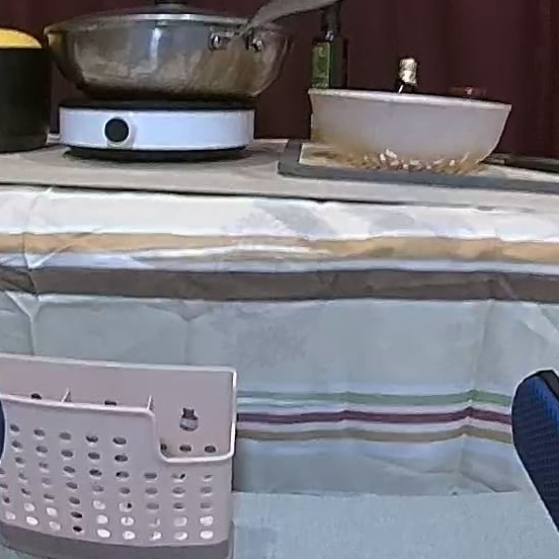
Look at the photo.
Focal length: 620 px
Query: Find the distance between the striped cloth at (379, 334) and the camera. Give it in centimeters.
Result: Somewhere near 57.4 centimeters.
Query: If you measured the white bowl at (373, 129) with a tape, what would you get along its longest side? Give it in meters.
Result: Approximately 0.211 meters.
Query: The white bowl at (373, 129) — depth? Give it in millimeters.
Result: The depth is 636 millimeters.
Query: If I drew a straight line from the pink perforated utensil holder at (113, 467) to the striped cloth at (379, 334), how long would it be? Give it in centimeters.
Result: Roughly 28.7 centimeters in a straight line.
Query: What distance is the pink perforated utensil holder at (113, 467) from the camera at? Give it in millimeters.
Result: I'd estimate 391 millimeters.
